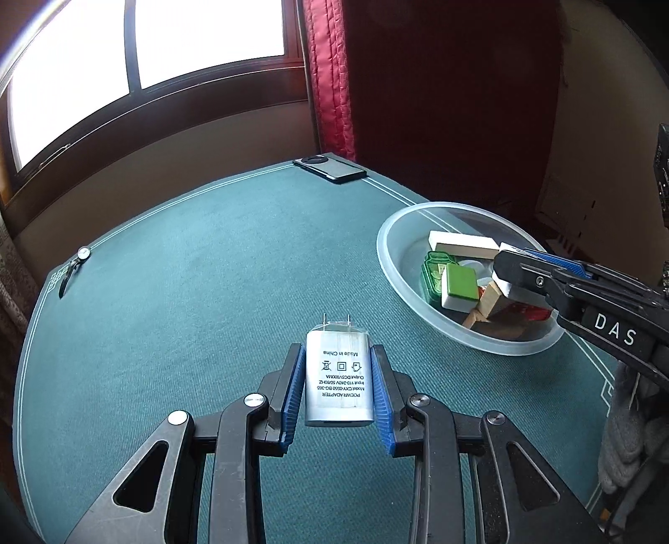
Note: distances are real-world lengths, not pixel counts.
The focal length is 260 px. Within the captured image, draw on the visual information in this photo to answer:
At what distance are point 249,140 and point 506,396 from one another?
2.423ft

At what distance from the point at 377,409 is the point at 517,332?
0.563 ft

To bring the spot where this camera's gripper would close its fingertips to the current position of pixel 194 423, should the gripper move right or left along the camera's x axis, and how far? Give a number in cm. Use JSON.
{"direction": "left", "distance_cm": 4.6}

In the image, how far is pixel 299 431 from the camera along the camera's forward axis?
154 mm

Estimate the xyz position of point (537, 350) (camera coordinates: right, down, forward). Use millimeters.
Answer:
(161, 53, 153)

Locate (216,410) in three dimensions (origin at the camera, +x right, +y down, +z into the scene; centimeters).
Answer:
(-8.9, 9.5, 16.1)

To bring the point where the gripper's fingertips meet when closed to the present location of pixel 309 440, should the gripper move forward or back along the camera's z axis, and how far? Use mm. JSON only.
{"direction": "forward", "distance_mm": 19}

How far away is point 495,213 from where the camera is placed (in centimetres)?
100.4

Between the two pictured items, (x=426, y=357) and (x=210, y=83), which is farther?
(x=210, y=83)

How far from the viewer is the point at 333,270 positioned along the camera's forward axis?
0.267 meters

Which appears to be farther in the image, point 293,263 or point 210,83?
point 210,83

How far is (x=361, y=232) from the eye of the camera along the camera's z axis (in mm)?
315

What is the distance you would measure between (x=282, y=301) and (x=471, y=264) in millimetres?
205

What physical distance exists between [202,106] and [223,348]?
616mm

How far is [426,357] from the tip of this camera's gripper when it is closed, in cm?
10.0

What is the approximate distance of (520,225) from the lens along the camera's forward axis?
135.5 centimetres

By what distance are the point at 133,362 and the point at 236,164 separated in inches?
23.07

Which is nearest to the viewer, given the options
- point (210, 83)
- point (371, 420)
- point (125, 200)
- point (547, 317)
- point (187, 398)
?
point (371, 420)

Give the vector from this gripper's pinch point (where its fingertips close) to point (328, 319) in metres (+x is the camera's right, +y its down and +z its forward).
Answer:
(-0.005, -0.004, 0.091)

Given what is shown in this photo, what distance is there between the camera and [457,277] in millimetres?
201

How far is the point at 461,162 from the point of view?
681 millimetres

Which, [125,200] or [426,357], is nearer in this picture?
[426,357]

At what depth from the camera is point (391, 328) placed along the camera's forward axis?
0.214 meters

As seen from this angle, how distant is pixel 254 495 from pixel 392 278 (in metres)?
0.186

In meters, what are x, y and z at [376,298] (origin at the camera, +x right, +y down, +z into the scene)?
(0.039, 0.013, 0.238)

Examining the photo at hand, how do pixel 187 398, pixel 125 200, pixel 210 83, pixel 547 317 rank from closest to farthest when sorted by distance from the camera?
pixel 187 398 → pixel 547 317 → pixel 210 83 → pixel 125 200

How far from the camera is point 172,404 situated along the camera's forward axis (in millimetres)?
161
